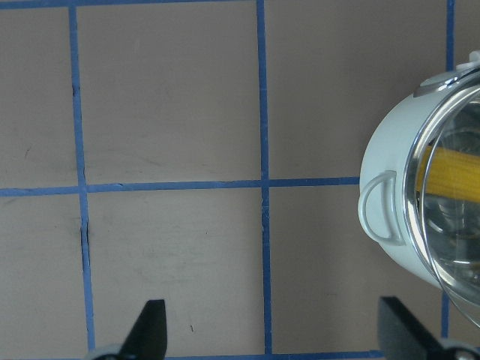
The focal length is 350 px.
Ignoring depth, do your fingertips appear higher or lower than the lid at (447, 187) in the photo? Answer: lower
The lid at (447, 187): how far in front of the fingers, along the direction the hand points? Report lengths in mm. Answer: 213mm
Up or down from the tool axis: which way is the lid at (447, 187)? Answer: up
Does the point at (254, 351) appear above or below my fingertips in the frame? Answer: below
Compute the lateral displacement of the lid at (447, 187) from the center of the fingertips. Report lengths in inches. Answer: 8.2in right
